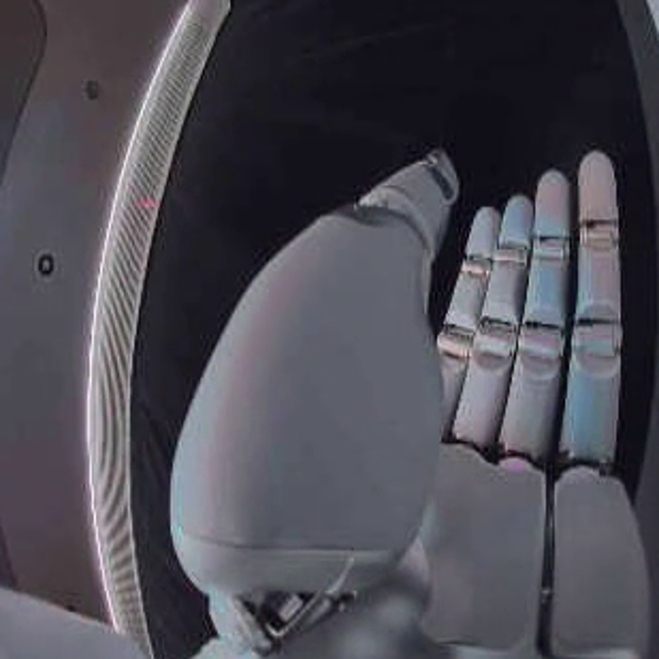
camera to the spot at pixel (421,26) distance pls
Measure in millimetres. The spot at pixel (421,26) sits about 550 millimetres away.
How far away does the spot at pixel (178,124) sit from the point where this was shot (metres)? I'd say 1.260 metres.
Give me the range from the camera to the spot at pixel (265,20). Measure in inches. It's roughly 38.4 inches from the lens.
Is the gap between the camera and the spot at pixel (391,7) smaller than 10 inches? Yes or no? no
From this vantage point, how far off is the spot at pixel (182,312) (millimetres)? 1026 millimetres or so.
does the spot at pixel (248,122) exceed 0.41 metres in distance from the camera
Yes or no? yes
